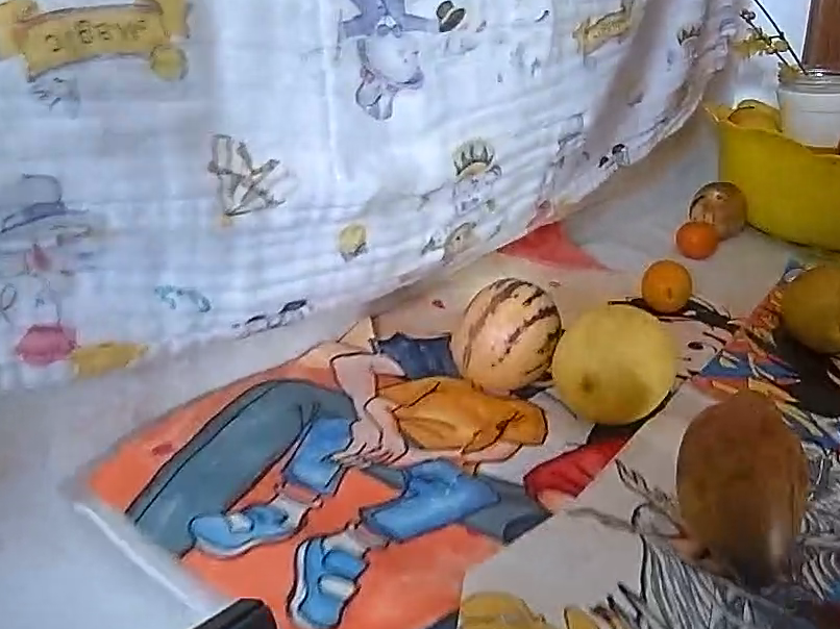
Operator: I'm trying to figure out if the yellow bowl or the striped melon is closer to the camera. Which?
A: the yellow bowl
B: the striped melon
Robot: B
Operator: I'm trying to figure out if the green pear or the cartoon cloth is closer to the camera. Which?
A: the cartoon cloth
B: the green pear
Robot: A
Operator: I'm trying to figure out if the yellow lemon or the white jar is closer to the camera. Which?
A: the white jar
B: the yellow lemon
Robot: B
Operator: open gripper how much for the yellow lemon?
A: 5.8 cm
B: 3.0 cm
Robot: A
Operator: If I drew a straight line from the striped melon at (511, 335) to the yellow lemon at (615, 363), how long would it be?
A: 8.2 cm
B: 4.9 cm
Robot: B
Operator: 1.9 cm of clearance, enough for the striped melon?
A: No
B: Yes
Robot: A
